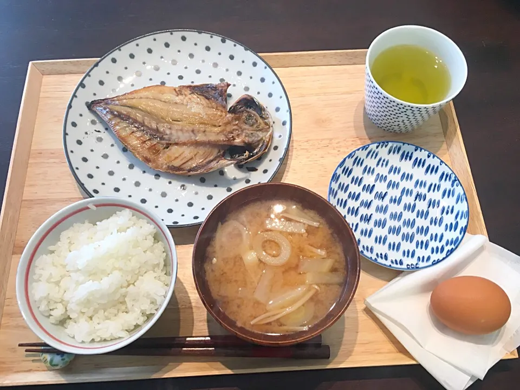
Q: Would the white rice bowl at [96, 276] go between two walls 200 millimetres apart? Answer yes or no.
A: yes
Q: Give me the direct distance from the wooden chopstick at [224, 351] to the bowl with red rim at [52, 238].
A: 145 millimetres
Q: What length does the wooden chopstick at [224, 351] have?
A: 214 millimetres
